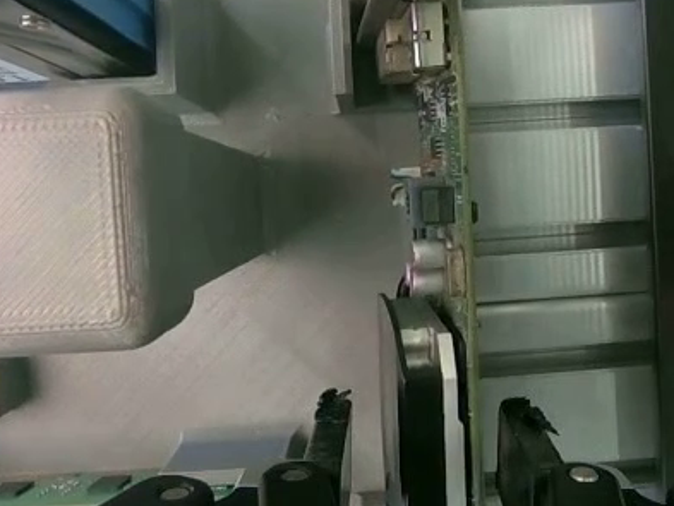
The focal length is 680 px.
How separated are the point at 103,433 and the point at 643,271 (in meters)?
0.180

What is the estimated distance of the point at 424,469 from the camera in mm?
140

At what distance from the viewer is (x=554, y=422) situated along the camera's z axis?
0.218 m

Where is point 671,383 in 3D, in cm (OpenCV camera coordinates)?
(10.3, 4.0, 20.1)

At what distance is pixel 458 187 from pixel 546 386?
112 mm

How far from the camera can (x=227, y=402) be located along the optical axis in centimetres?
22.0

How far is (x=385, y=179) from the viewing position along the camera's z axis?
0.691ft

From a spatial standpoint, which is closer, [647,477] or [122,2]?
[122,2]

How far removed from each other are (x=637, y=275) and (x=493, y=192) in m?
0.054

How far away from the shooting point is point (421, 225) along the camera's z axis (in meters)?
0.145

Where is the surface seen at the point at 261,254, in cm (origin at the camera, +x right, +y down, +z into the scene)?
(-2.3, 0.0, 21.3)

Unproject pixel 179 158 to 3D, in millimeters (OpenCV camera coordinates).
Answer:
(-20, -12, 87)

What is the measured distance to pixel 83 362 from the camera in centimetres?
22.0

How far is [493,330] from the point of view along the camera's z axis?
0.218 m

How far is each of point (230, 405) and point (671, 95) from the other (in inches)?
6.53

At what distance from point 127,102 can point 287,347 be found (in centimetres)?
15.1

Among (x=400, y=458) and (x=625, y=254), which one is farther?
(x=625, y=254)

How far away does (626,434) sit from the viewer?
0.217 meters

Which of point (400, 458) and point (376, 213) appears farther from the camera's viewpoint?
point (376, 213)

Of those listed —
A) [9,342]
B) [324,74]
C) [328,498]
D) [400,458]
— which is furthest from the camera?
[324,74]

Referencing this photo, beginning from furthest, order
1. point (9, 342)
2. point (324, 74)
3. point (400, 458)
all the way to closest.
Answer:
point (324, 74) → point (400, 458) → point (9, 342)

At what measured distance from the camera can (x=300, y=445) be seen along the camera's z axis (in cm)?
21.4

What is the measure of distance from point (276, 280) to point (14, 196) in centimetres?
14.4
